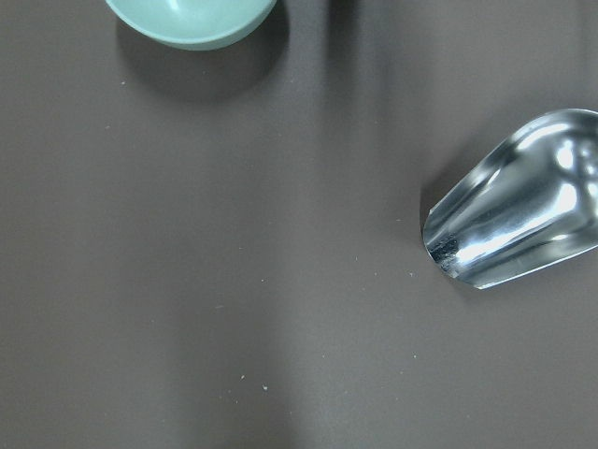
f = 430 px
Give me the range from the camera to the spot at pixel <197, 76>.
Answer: 338 millimeters
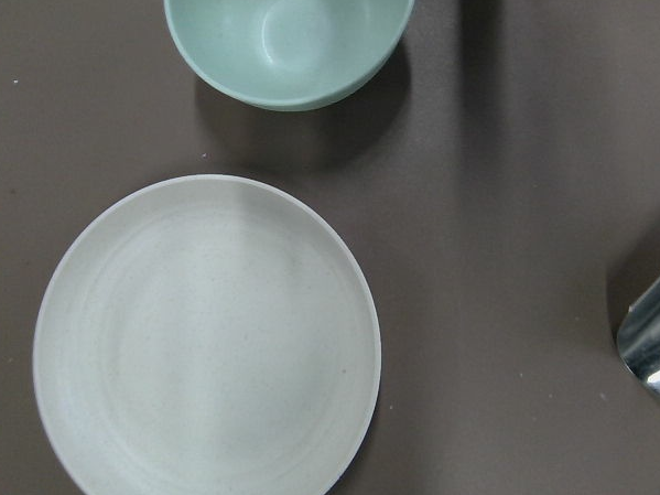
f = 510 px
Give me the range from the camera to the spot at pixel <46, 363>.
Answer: 302 millimeters
